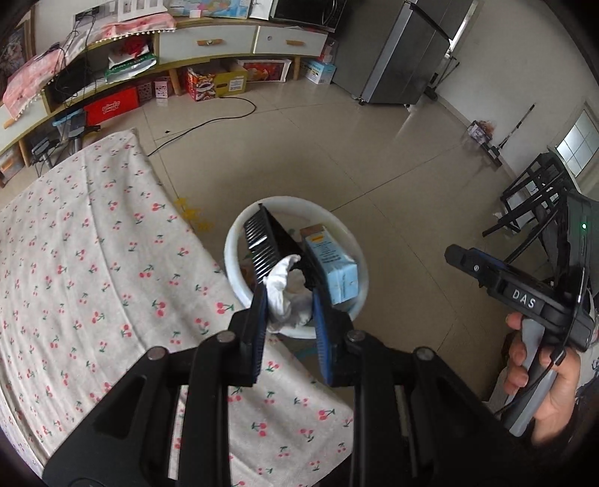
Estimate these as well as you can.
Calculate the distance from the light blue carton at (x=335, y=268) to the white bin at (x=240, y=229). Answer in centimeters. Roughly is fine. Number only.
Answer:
11
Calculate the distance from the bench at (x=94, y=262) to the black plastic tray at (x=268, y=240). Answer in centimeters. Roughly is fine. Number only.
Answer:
20
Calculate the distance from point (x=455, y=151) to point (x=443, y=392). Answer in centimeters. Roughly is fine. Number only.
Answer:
203
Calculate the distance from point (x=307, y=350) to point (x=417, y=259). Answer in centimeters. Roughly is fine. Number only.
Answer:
55
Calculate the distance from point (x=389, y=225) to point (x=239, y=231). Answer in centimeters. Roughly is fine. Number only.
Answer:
66
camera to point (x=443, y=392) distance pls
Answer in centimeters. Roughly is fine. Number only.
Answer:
5
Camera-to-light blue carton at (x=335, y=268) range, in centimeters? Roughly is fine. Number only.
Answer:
24
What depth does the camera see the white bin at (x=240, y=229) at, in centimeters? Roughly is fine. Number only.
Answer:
25
